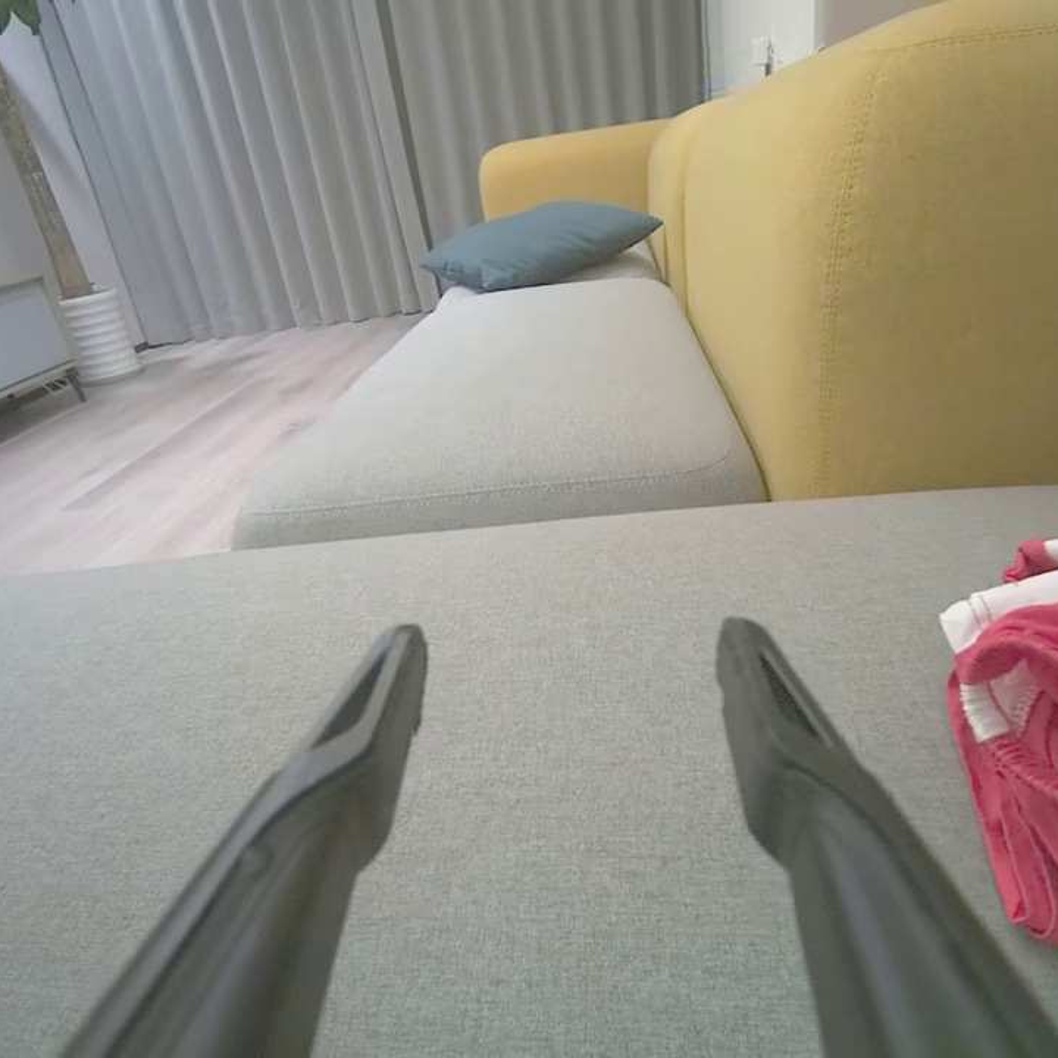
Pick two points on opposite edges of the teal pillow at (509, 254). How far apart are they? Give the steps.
Real span ~ 52.4 cm
Opposite edges: (439, 277), (641, 213)
Apparent span = sqrt((641 - 439)**2 + (277 - 213)**2) = 212 px
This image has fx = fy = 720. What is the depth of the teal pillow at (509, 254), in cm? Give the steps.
Depth = focal length * real span / apparent span = 720 * 52.4 / 212 = 178.0 cm
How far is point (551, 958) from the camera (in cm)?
24.3
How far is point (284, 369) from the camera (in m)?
2.95
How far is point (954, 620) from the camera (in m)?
0.28
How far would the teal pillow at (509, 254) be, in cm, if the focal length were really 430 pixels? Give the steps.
Depth = focal length * real span / apparent span = 430 * 52.4 / 212 = 106.3 cm
